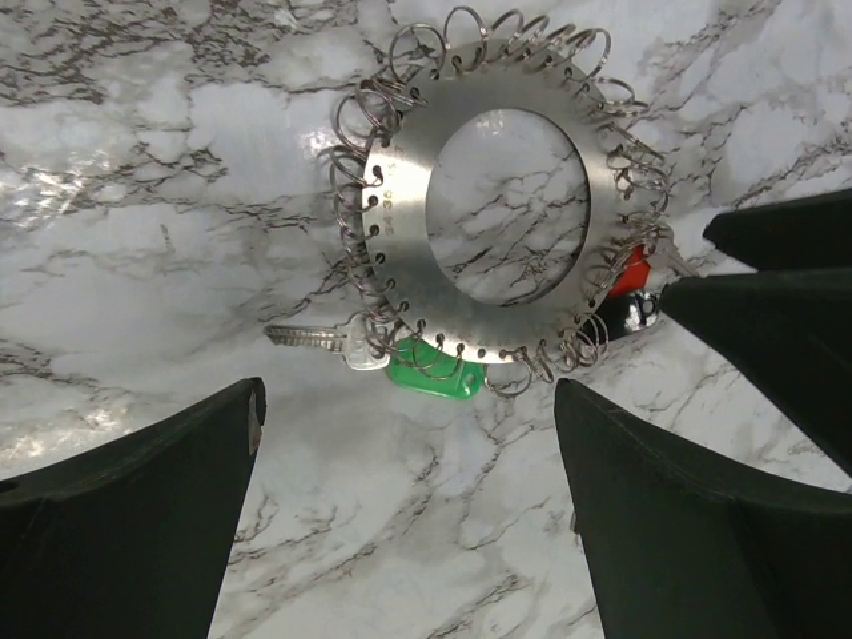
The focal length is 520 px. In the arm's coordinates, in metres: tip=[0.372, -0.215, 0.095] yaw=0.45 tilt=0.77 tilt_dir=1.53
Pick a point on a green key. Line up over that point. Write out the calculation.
Green key: at (466, 376)
Spot straight below the gripper: (338, 336)
Gap right in the picture ≈ 0.059 m
Gap up in the picture ≈ -0.024 m
Picture right, in the arm's axes = (cos(yaw), sin(yaw)) = (cos(0.45), sin(0.45)) = (0.900, 0.435)
Picture up, in the arm's axes = (-sin(yaw), cos(yaw)) = (-0.435, 0.900)
Move = gap right × picture right + gap up × picture up = 0.059 × (0.900, 0.435) + (-0.024) × (-0.435, 0.900) = (0.064, 0.004) m
Target = tip + move = (0.372, -0.215) + (0.064, 0.004) = (0.436, -0.211) m
Length of the move = √(0.064² + 0.004²) = 0.064 m
Lined up before the move (within 0.02 m)? 0.064 ≥ 0.02, so no
